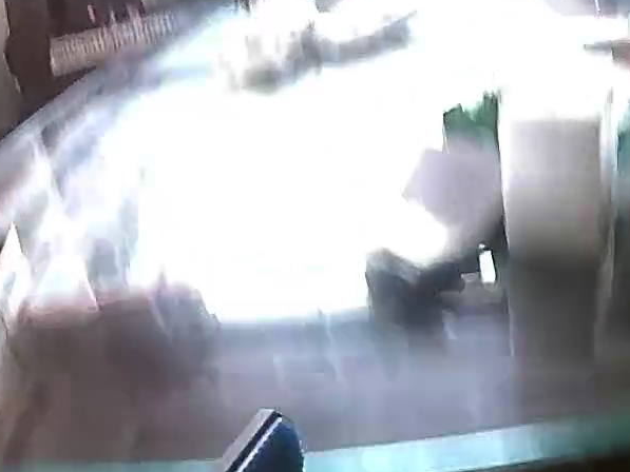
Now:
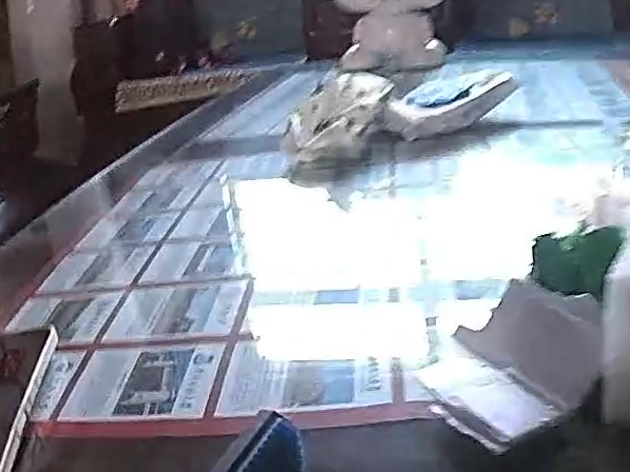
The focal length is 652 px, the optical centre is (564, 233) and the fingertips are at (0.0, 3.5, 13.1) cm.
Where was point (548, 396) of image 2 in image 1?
[455, 228]
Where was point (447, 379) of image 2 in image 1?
[369, 227]
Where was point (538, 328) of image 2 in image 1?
[447, 176]
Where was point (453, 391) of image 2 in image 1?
[374, 235]
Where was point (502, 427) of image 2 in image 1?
[417, 260]
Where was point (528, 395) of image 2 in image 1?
[441, 233]
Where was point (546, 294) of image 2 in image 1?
[456, 154]
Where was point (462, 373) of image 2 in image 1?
[384, 227]
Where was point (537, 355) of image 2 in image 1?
[447, 200]
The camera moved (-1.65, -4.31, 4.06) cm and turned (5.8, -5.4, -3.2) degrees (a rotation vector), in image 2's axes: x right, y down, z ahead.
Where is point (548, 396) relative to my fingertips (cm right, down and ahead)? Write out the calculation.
In image 1: (455, 228)
Lens distortion: small
Without the rotation = (455, 228) rotated by (-5.8, 5.4, 3.2) degrees = (516, 290)
Disparity in y = 290 - 396 = -106 px
Pixels from centre = 290 - 233 = 57 px
Depth = (focal length * move down - pixels from centre * move ahead) / disparity = (652 * (-4.31) - 57 * 4.06) / (-106) = (-2810.12 - 231.42) / (-106) = -3041.54 / (-106) = 28.7 cm
Right of the camera ~ -0.7 cm
Down from the camera ~ 7.4 cm
From the fingertips = (right, down, depth) - fingertips = (-0.7, 7.4, 28.7) - (0.0, 3.5, 13.1) = (-0.7, 3.9, 15.6) cm
If I closed now, would that point be between the fingertips? no
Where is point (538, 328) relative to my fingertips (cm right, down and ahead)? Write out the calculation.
In image 1: (447, 176)
Lens distortion: small
Without the rotation = (447, 176) rotated by (-5.8, 5.4, 3.2) degrees = (511, 238)
Disparity in y = 238 - 328 = -90 px
Pixels from centre = 238 - 233 = 5 px
Depth = (focal length * move down - pixels from centre * move ahead) / disparity = (652 * (-4.31) - 5 * 4.06) / (-90) = (-2810.12 - 20.3) / (-90) = -2830.42 / (-90) = 31.4 cm
Right of the camera = (x - centre x) * depth / focal length = (538 - 564) * 31.4 / 652 = -1.3 cm
Down from the camera = (y - centre y) * depth / focal length = (328 - 233) * 31.4 / 652 = 4.6 cm
From the fingertips = (right, down, depth) - fingertips = (-1.3, 4.6, 31.4) - (0.0, 3.5, 13.1) = (-1.3, 1.1, 18.3) cm
If I closed now, would that point be between the fingertips? no
